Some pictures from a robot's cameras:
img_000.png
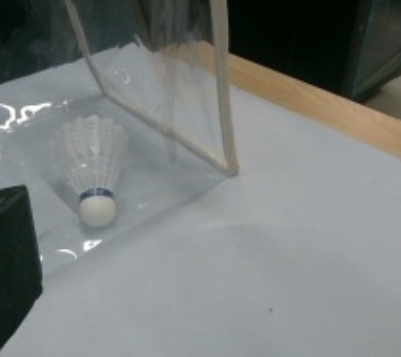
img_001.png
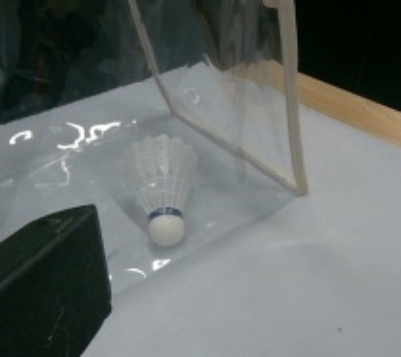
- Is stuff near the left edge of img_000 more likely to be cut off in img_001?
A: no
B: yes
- A
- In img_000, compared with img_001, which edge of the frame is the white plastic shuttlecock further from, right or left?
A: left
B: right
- B
